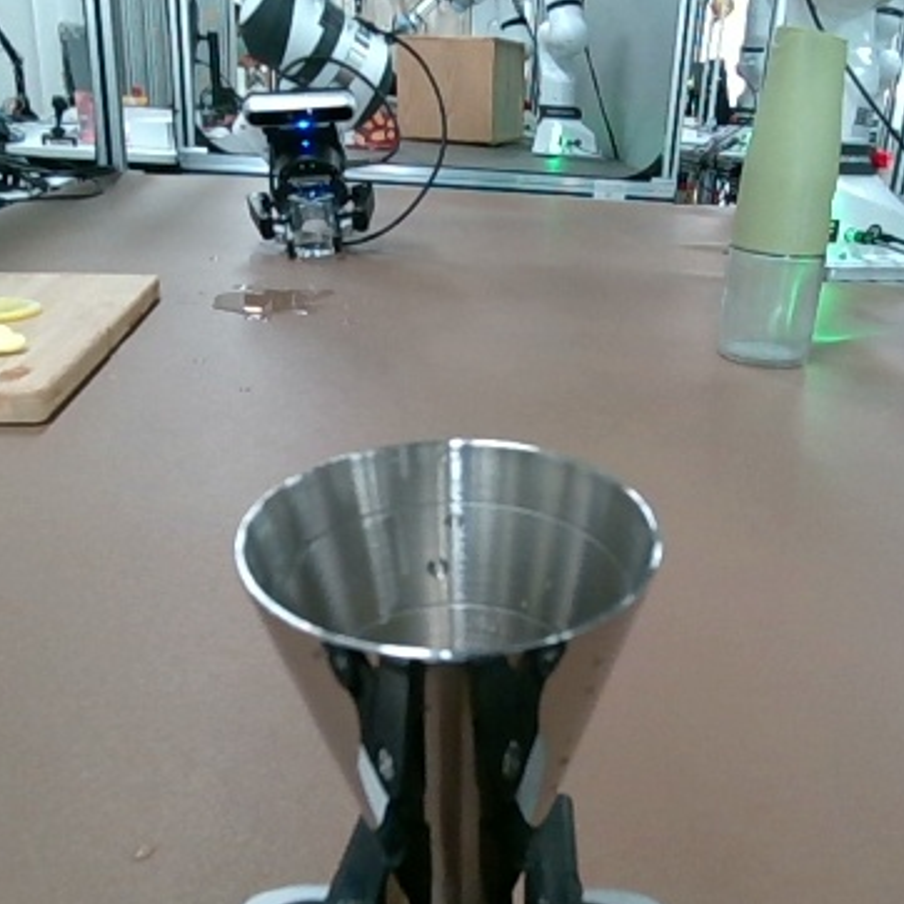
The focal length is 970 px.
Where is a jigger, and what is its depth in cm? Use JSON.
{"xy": [445, 588], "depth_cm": 13.9}
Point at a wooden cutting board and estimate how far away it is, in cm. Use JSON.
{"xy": [88, 310], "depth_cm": 67.4}
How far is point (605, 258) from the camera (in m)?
1.153
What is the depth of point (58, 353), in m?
0.568
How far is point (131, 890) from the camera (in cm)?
22.2
